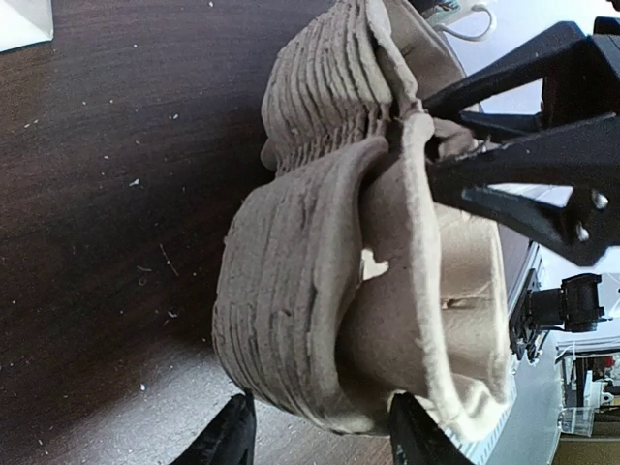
Operator: Would point (407, 13) be farther from the viewpoint than point (302, 427)? Write 1 for yes and 0 for no.
Robot: 0
Operator: What's the camera's distance to point (53, 397)?
Robot: Approximately 0.101 m.
Operator: How far is point (180, 392) located from point (302, 427)?
Robot: Approximately 0.081 m.
Operator: Between point (172, 333) and point (420, 400), which is nearer the lens?
Robot: Point (420, 400).
Operator: In this picture, how far from the camera is point (530, 381)?
Robot: Approximately 0.456 m.
